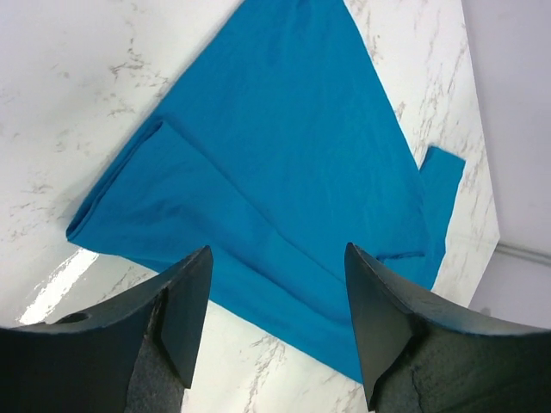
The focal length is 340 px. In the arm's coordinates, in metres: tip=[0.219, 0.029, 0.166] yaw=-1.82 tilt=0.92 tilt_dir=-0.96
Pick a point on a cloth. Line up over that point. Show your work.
Cloth: at (272, 159)
Where the gripper would land: (149, 197)
Offset right in the image ≈ 0.129 m
Offset up in the image ≈ 0.021 m
Image right, in the arm's axes = (cos(yaw), sin(yaw)) = (cos(-1.82), sin(-1.82)) = (-0.247, -0.969)
Image up, in the arm's axes = (-sin(yaw), cos(yaw)) = (0.969, -0.247)
Move = offset right × image right + offset up × image up = 0.129 × (-0.247, -0.969) + 0.021 × (0.969, -0.247) = (-0.012, -0.130) m
New position = tip + move = (0.219, 0.029) + (-0.012, -0.130) = (0.207, -0.101) m
Length of the move = √((-0.012)² + (-0.130)²) = 0.131 m
Already lined up (within 0.02 m)? 0.131 ≥ 0.02, so no
